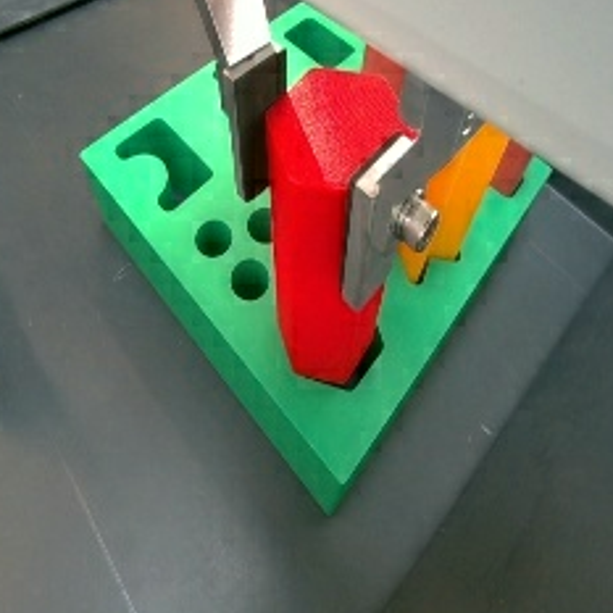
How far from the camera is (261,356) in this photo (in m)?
0.212

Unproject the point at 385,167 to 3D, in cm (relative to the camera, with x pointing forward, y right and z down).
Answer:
(11.3, 2.1, -2.9)

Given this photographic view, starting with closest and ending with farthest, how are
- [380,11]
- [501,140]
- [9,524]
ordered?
[380,11] < [501,140] < [9,524]

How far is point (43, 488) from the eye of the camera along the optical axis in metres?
0.223

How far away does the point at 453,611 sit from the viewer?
18.9cm

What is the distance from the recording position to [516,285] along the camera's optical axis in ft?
1.010

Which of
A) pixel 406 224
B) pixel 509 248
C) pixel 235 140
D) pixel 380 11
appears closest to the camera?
pixel 380 11

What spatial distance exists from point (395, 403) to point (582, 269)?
20.8 centimetres

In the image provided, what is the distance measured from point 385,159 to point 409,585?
6.64 inches

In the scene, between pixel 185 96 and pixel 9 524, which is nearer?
pixel 9 524

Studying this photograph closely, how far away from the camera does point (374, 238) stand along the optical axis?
123mm

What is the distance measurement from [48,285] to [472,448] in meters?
0.292

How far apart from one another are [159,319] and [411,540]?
0.615 ft

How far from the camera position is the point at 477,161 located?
196mm

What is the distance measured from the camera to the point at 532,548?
0.629 ft

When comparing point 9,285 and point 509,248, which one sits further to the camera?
point 509,248

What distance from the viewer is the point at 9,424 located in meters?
0.236

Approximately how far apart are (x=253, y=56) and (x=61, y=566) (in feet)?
0.694

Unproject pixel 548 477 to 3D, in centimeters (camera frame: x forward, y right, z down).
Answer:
(21.4, 12.4, 6.6)

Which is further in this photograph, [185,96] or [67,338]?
[185,96]

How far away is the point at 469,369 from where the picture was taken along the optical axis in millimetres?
276

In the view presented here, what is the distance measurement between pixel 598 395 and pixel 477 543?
0.097m

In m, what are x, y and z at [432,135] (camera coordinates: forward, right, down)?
(0.106, 0.032, -0.033)
